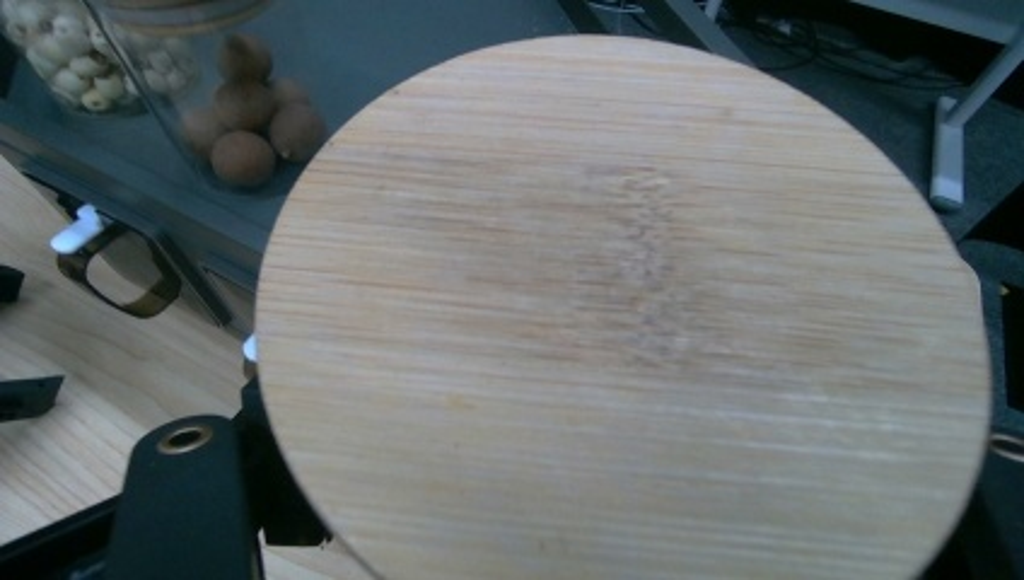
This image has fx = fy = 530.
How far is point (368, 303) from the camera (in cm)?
6.6
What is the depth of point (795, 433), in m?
0.059
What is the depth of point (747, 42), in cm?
170.1
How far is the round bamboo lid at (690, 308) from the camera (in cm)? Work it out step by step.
True size: about 9.0 cm
Endpoints: (257, 308), (979, 308)
Size in the image = 979 - 257 = 722 px
Depth = focal length * true size / size in the image = 530 * 9.0 / 722 = 6.6 cm
